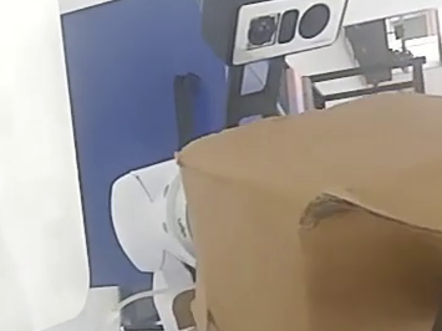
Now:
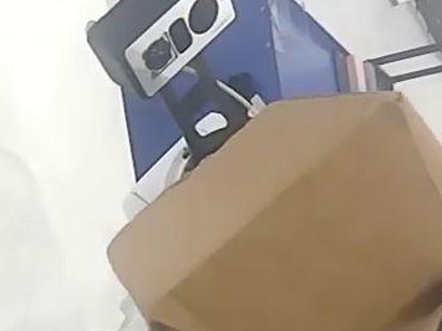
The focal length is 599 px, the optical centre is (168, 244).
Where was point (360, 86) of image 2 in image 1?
[298, 99]
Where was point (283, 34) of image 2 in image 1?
hidden
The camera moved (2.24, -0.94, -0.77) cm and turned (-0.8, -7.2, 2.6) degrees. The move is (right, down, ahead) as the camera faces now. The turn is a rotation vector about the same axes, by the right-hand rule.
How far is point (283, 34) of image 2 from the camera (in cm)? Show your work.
Same point in image 1: hidden, so can't triangulate
Depth ≈ 82.4 cm
